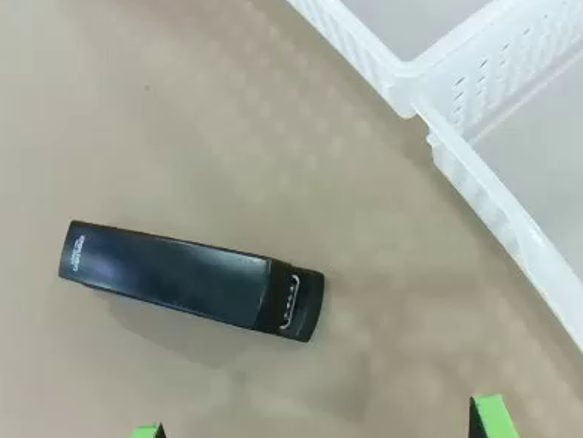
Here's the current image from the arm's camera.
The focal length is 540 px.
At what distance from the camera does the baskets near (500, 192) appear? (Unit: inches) About 6.4 in from the camera.
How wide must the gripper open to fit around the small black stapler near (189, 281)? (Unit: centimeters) 2.7 cm, roughly.
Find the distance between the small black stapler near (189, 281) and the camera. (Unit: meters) That's 0.207 m.
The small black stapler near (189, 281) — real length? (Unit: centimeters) It comes to about 12.0 cm.
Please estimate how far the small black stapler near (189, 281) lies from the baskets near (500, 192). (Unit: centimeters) About 11.8 cm.
